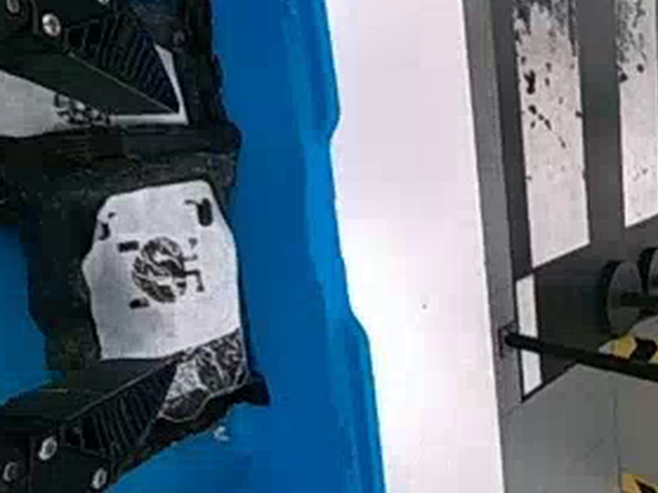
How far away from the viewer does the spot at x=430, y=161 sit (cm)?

33.7 cm

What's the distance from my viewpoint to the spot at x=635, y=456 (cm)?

217.0 cm

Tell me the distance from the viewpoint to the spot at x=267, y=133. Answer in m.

0.209 m

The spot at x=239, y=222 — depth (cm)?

23.1 cm

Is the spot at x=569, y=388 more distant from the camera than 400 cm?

No

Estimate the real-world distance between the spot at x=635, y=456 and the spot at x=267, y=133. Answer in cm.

258.0 cm

